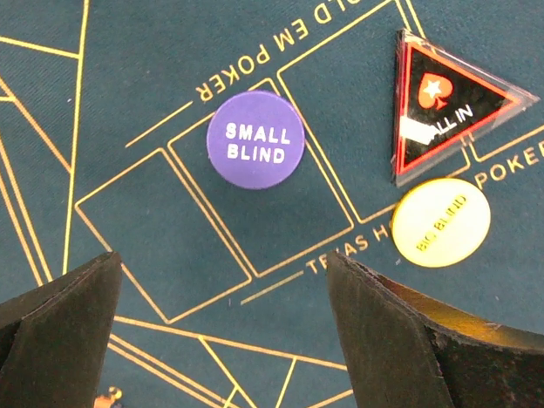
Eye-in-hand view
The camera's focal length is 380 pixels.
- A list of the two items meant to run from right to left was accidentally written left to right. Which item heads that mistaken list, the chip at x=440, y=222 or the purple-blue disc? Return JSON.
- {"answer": "the purple-blue disc"}
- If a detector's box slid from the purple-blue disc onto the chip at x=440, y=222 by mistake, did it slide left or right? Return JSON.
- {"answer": "right"}
